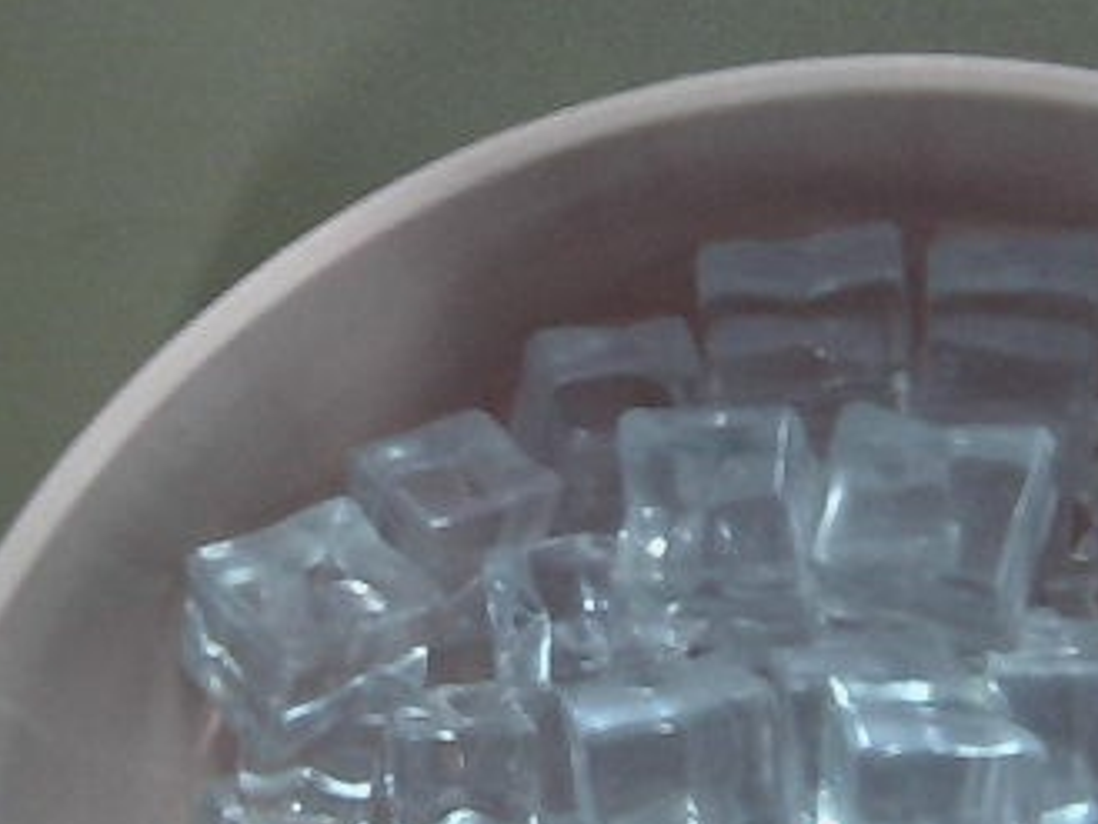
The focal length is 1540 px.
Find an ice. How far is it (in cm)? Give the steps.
Location: (582, 375)
Edge pixels: (605, 328), (605, 528)
Apparent size = 528 - 328 = 200 px
Actual size: about 2.6 cm
Depth = focal length * actual size / apparent size = 1540 * 2.6 / 200 = 20.0 cm
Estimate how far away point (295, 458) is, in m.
0.187
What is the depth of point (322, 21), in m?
0.240
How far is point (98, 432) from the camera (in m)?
0.145
